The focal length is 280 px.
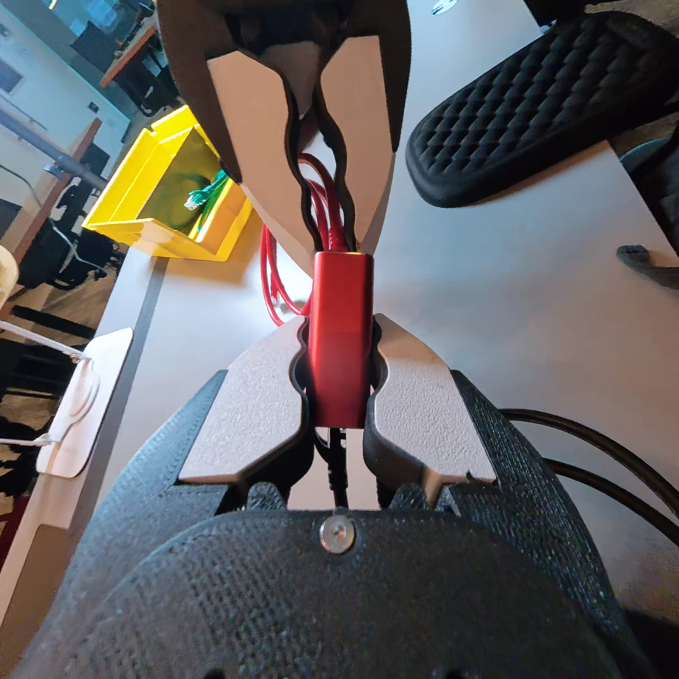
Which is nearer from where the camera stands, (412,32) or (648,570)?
(648,570)

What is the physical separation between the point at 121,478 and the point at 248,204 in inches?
16.47

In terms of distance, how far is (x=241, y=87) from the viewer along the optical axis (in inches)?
4.26

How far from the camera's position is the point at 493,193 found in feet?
0.76

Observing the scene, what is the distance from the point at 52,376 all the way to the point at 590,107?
7.466 ft

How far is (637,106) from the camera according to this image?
19.3 cm

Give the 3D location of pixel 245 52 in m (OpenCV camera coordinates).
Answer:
(-0.035, -0.106, 0.106)

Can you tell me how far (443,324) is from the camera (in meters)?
0.21

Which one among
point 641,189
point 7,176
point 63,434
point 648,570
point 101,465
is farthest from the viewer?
point 7,176

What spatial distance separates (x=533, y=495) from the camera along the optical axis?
0.06 meters

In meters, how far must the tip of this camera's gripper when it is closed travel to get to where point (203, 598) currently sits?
0.11

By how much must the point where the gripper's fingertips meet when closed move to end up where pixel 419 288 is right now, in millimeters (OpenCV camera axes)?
(67, -33, 92)

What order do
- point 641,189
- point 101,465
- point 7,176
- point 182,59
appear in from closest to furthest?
1. point 182,59
2. point 641,189
3. point 101,465
4. point 7,176

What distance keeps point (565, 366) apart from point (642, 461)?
0.06m

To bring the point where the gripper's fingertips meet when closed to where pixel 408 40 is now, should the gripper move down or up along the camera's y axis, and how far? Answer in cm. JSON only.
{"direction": "up", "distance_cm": 10.8}

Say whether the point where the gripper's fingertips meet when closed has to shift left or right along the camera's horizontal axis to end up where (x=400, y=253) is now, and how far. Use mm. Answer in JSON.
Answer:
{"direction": "right", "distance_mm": 56}

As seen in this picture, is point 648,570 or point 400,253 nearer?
point 648,570

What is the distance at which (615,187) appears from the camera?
19.0cm

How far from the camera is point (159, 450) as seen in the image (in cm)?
6.8

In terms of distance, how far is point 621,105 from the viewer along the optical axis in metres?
0.19

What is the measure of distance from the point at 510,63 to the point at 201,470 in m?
0.37

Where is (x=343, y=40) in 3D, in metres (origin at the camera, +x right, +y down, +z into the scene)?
(0.002, -0.118, 0.113)

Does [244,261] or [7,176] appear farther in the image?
[7,176]

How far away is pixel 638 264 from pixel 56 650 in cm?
25.1

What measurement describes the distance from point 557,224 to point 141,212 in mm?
511

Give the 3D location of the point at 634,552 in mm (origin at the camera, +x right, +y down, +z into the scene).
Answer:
(135, 97, 130)

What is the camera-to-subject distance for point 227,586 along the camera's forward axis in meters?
0.04
